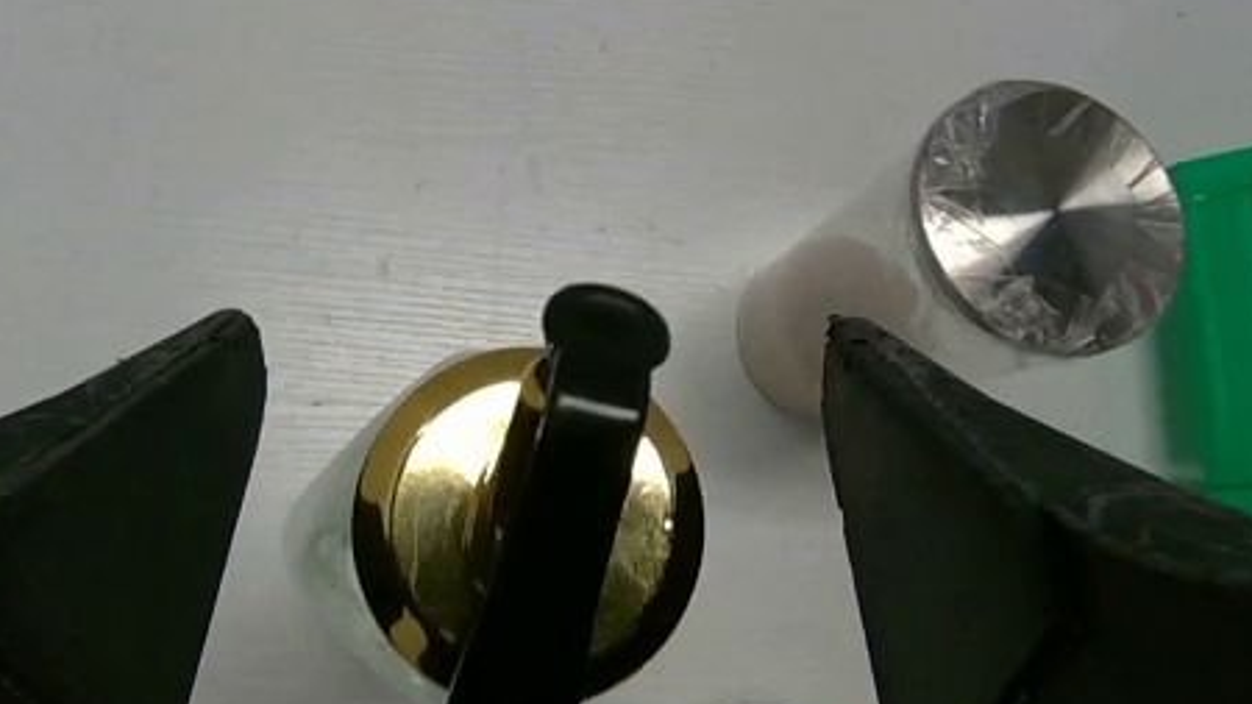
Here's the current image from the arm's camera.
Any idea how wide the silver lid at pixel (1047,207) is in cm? approximately 6.8 cm
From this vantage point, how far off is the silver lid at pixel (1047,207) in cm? approximately 25.6 cm
